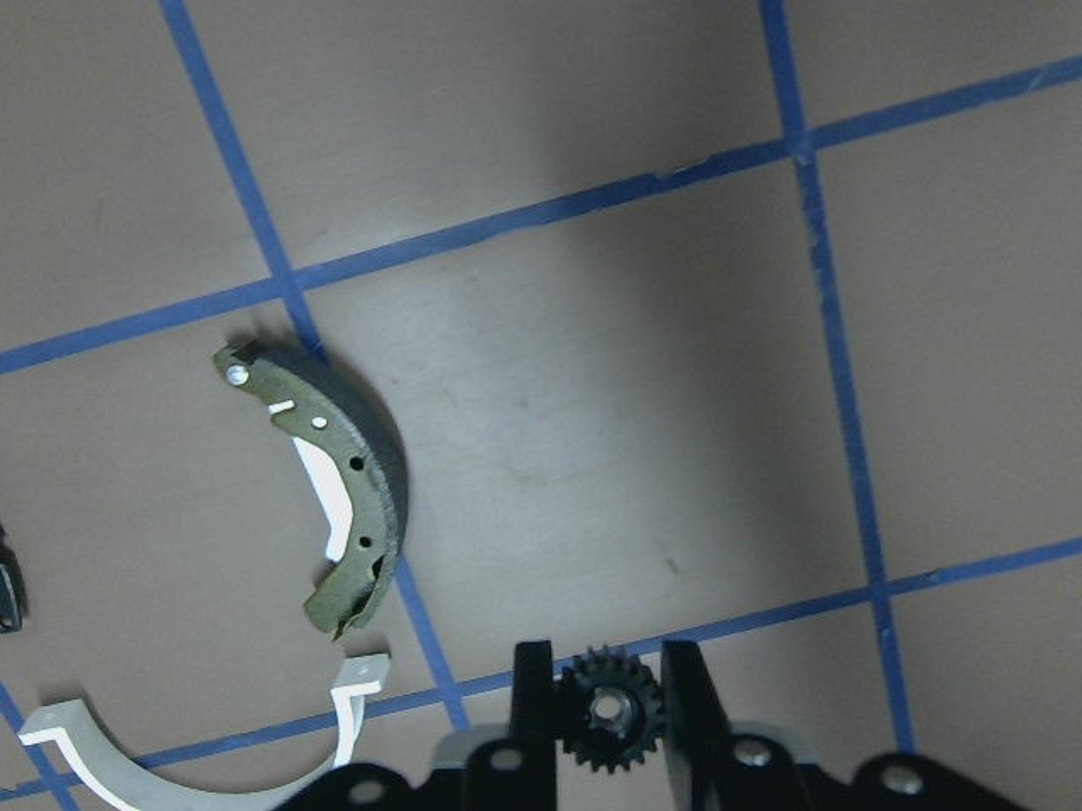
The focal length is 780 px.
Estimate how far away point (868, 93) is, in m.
0.339
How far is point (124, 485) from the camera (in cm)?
39.7
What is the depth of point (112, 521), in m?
0.404
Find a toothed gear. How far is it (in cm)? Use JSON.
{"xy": [611, 693], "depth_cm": 14.9}
